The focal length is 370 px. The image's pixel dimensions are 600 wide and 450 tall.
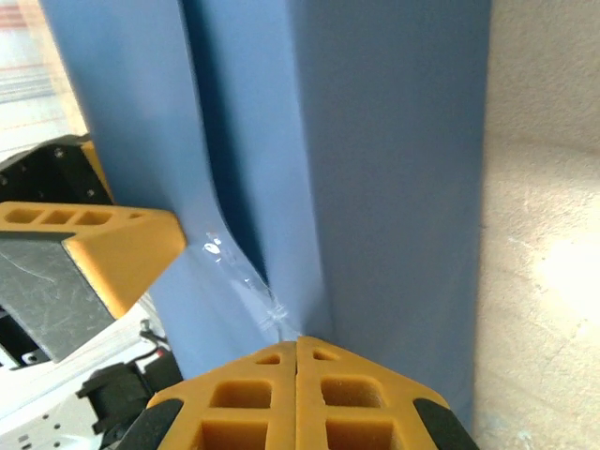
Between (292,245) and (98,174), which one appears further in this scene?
(98,174)

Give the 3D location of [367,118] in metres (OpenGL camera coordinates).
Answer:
(0.014, 0.021, -0.073)

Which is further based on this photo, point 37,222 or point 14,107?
point 14,107

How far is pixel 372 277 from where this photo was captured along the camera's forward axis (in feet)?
0.285

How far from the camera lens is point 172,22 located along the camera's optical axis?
76mm

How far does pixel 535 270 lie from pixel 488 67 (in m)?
0.063

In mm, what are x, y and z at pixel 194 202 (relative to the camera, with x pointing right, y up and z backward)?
(-31, 6, -110)

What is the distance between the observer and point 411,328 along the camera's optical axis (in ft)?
0.343

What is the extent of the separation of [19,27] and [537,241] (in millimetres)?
761

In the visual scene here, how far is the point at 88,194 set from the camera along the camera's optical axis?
206mm

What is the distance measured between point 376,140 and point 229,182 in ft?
0.118

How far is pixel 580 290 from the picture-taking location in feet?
0.347

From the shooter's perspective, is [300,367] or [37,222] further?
[37,222]

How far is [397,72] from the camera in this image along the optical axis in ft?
0.248

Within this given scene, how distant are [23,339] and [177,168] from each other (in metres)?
0.099

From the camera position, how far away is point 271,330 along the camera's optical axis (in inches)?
4.14

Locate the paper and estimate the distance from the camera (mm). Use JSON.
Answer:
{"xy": [394, 169], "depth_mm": 82}

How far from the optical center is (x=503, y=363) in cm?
13.6
